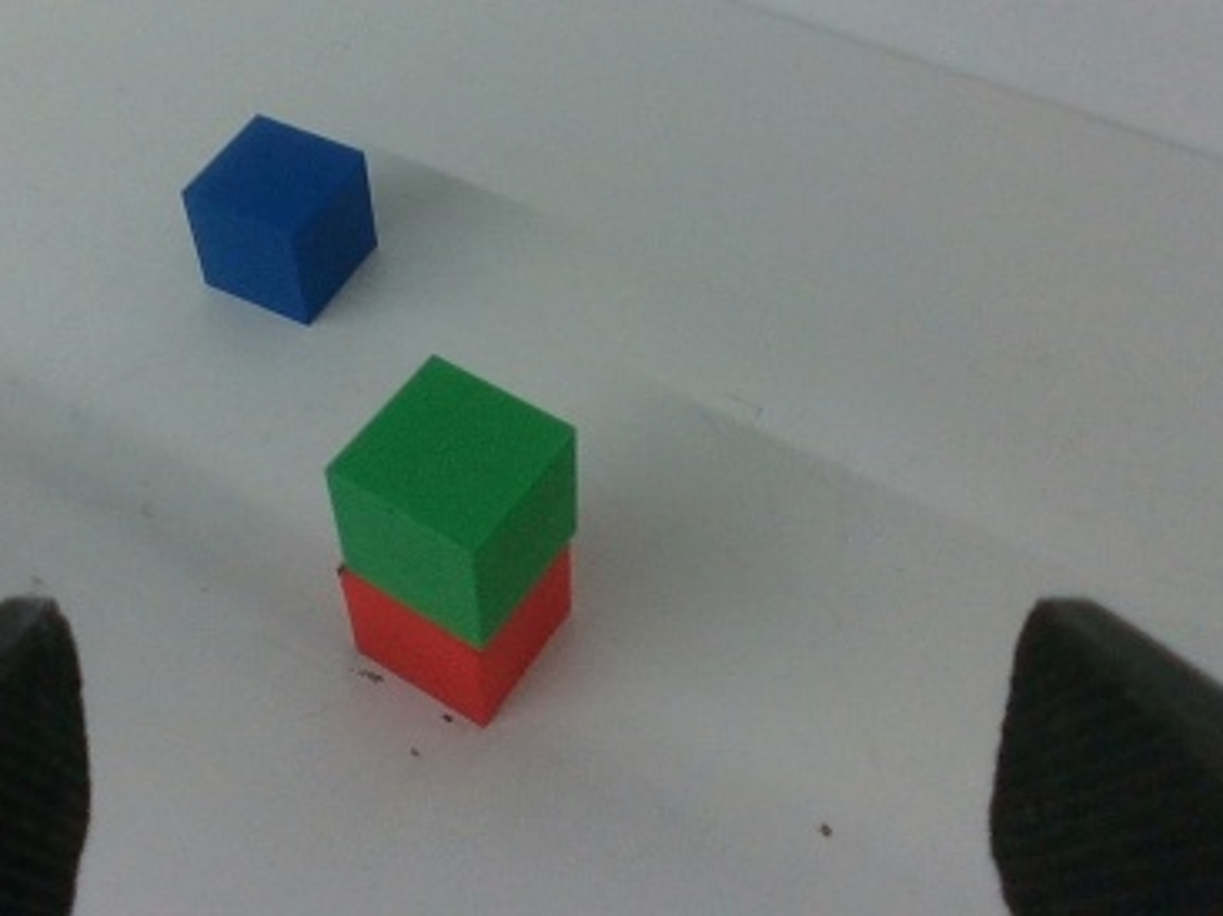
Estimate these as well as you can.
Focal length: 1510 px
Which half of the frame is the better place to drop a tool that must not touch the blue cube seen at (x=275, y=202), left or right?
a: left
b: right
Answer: b: right
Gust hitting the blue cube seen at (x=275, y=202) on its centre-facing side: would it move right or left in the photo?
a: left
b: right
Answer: a: left
